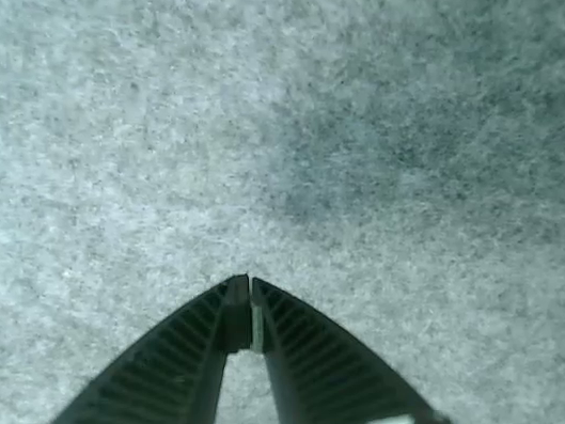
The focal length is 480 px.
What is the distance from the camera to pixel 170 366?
95 mm

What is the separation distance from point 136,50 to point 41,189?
5.4 centimetres

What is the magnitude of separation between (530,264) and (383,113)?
68 mm

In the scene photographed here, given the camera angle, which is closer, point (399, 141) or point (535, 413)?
point (399, 141)

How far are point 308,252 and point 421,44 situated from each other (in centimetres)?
7.0

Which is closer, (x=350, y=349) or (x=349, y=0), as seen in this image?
(x=350, y=349)

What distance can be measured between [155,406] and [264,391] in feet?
0.32

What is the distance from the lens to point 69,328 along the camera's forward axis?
6.63 inches

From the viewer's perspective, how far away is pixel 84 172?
149mm

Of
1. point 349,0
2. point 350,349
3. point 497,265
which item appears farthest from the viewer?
point 497,265

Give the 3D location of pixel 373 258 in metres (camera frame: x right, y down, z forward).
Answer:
(0.029, 0.015, 0.155)

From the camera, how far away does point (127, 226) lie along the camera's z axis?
0.15 m

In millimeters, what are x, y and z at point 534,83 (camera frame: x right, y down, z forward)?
(70, -36, 135)

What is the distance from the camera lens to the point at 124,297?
0.16 m

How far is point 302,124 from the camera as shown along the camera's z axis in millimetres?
141

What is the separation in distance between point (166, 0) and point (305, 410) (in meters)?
0.11

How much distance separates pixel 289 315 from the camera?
0.371ft

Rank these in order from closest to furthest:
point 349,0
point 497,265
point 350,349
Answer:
1. point 350,349
2. point 349,0
3. point 497,265

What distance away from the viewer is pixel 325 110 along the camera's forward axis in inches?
5.50

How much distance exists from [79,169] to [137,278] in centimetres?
4.0

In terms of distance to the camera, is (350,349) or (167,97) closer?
(350,349)

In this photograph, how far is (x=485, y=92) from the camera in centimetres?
13.7

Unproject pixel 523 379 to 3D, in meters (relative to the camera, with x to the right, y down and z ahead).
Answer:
(0.084, 0.058, 0.170)
